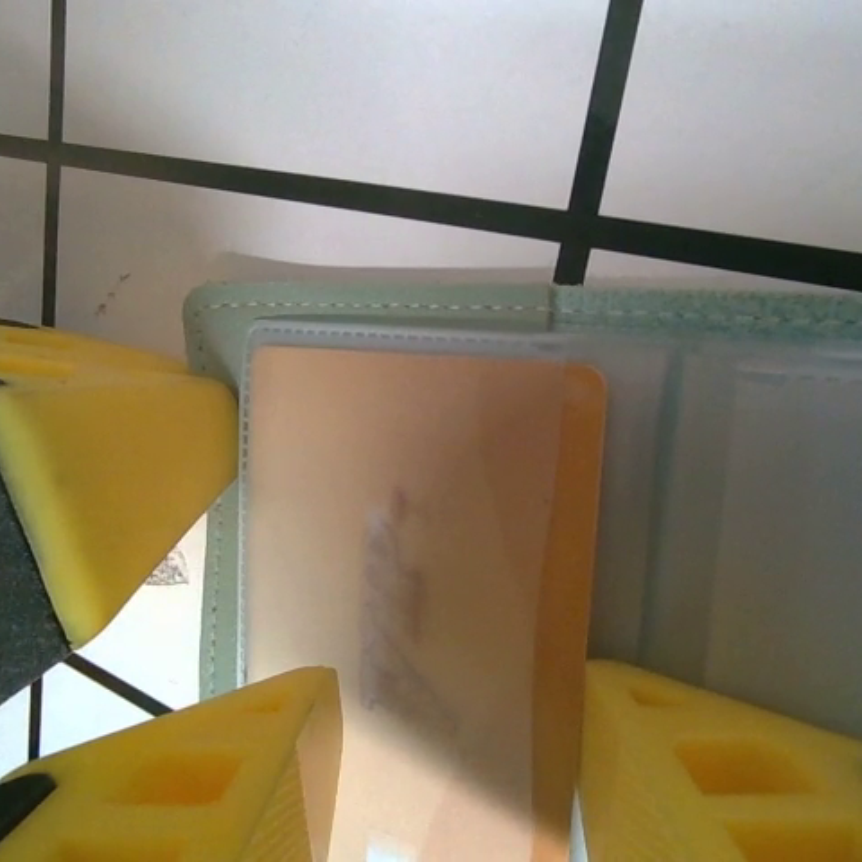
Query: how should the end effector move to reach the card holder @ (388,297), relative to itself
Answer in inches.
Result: 0.4 inches to the left, 1.8 inches up, 1.2 inches forward
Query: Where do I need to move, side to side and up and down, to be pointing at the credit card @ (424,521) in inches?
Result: 0.2 inches to the left, 0.8 inches up
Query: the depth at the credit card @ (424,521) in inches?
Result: 3.7 inches
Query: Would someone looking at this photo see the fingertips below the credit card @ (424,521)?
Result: yes
